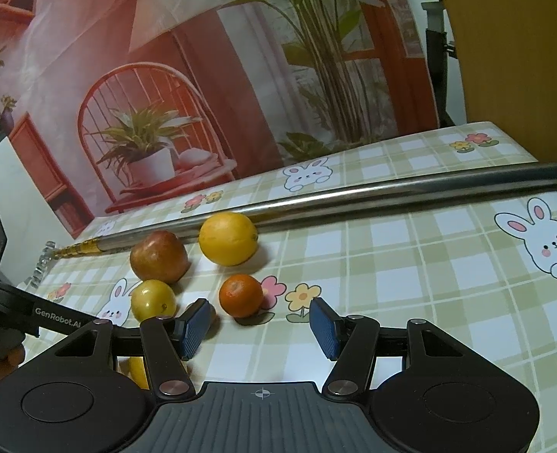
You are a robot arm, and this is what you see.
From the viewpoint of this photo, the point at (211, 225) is 281 millimetres away.
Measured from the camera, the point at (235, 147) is 666 millimetres away.
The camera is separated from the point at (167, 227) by 377 millimetres.
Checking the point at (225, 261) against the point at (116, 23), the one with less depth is the point at (225, 261).
